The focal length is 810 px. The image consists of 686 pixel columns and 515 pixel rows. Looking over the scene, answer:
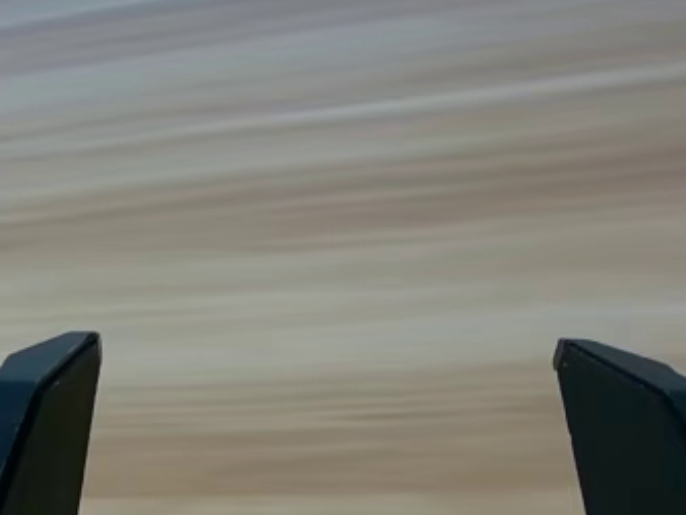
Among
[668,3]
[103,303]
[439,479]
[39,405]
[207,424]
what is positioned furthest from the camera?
[668,3]

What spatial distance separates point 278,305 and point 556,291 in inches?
5.12

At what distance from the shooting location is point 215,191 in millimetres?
497

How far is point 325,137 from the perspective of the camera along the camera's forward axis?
52.4 centimetres

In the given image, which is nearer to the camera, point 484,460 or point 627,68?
point 484,460

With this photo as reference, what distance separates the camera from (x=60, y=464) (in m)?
0.104

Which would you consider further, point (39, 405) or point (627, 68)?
point (627, 68)

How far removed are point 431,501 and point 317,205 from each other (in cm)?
21.6

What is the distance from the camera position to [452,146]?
489 mm

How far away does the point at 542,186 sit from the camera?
0.435m

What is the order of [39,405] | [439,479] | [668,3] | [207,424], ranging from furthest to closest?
[668,3] → [207,424] → [439,479] → [39,405]

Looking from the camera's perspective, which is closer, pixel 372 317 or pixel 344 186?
pixel 372 317

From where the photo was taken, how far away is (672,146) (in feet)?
1.450

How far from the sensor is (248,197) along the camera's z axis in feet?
1.594

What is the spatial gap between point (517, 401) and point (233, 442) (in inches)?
4.57

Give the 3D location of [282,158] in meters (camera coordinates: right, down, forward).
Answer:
(-0.039, -0.062, 0.512)

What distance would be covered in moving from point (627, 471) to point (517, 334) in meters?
0.245

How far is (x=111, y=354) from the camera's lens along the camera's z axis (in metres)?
0.395

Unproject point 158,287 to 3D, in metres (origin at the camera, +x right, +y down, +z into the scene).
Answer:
(-0.102, 0.016, 0.436)

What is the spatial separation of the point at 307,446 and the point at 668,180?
22.9 cm

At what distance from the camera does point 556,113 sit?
495mm

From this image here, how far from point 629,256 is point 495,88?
190 millimetres

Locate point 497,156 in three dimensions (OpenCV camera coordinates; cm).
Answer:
(8.5, -5.6, 47.1)
